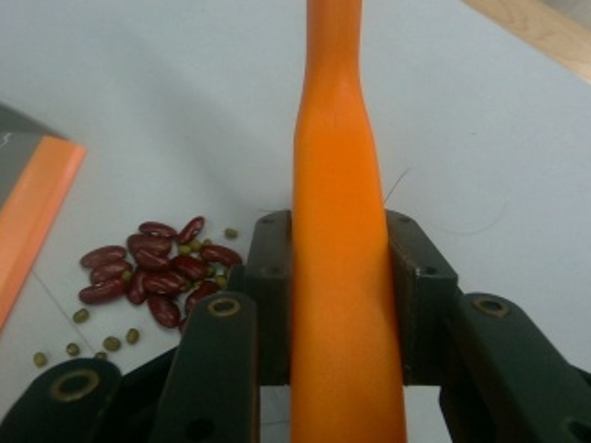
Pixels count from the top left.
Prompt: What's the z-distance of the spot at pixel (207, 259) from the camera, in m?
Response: approx. 0.155 meters

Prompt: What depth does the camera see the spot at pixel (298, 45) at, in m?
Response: approx. 0.230 meters

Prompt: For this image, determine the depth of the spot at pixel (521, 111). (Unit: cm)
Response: approx. 22.7 centimeters

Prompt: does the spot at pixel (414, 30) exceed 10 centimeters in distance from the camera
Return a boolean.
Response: true

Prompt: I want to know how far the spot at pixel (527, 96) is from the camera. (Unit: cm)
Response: approx. 23.4 centimeters

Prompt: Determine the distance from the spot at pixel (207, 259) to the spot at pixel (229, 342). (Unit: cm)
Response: approx. 9.5 centimeters

